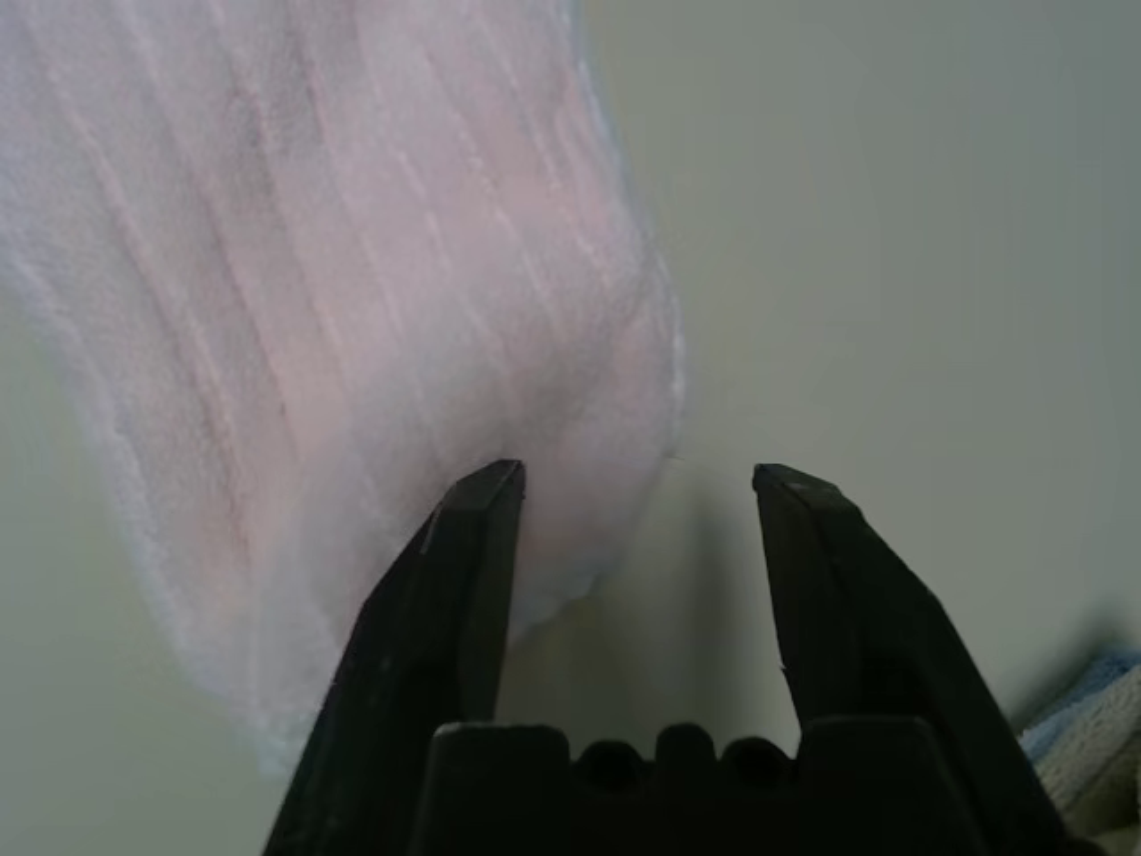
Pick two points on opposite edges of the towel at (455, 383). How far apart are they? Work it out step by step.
Real size ≈ 13.6 cm
Edges: (68, 383), (681, 383)
Size in the image = 681 − 68 = 613 px
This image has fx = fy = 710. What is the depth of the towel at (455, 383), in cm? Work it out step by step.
Distance = focal length × real size ÷ size in the image = 710 × 13.6 ÷ 613 = 15.8 cm
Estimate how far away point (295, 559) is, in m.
0.14
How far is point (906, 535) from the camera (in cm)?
21.7
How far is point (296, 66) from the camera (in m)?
0.15
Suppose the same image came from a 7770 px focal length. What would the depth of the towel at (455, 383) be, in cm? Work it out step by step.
Distance = focal length × real size ÷ size in the image = 7770 × 13.6 ÷ 613 = 172.4 cm
